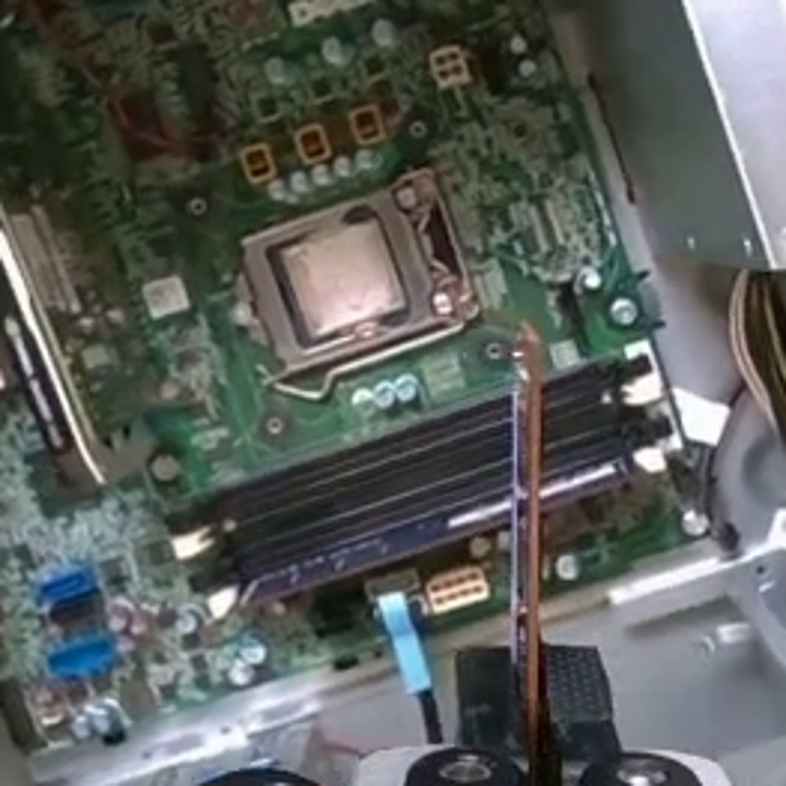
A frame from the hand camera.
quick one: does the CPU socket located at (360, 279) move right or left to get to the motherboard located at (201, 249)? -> left
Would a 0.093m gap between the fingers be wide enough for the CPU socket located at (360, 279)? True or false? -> true
